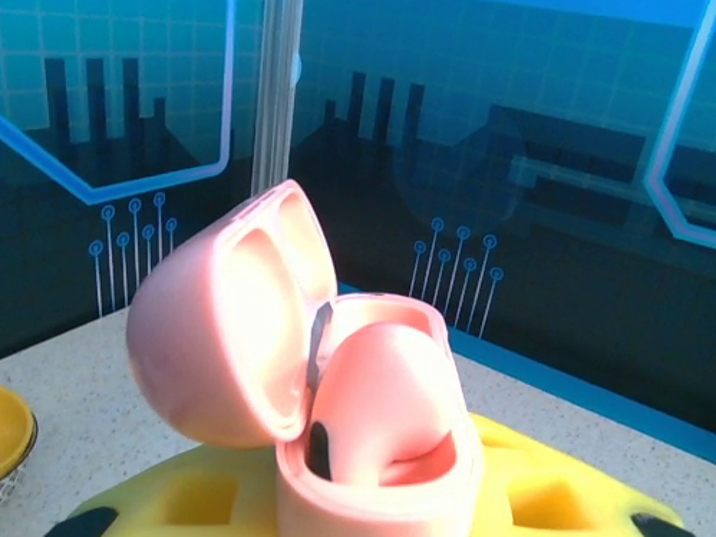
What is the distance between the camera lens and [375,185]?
30.19 inches

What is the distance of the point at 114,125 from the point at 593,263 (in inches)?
22.18

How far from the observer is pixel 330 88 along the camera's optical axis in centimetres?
75.5

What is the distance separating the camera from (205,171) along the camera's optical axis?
0.750m

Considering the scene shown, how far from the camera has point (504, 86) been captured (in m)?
0.636

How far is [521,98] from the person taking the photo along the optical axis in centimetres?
63.1

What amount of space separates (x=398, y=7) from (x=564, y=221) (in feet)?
1.079

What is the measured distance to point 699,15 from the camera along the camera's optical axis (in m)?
0.522

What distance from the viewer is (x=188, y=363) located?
5.1cm

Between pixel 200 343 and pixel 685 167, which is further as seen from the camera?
pixel 685 167

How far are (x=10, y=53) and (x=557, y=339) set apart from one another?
66.0 cm

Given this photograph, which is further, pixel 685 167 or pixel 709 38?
pixel 685 167

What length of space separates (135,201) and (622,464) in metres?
0.604

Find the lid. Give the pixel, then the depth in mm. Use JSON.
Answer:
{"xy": [223, 320], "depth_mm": 49}

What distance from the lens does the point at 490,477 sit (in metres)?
0.063

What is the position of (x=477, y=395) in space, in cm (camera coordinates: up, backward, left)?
(-14.0, -62.4, -13.2)

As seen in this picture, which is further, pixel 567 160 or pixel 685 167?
pixel 567 160

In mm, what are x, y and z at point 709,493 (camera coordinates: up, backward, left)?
(-213, -531, -333)
